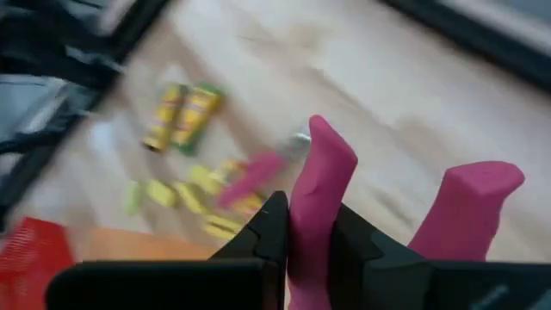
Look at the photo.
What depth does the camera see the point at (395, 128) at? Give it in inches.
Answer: Around 10.4 in.
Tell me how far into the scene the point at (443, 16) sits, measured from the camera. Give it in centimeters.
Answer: Around 25.6 cm.
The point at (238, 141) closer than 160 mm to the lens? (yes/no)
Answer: No.
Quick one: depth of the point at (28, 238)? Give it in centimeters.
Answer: Around 44.6 cm.
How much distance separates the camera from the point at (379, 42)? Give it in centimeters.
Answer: Around 29.3 cm.
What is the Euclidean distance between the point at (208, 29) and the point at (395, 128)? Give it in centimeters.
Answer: Around 31.7 cm.
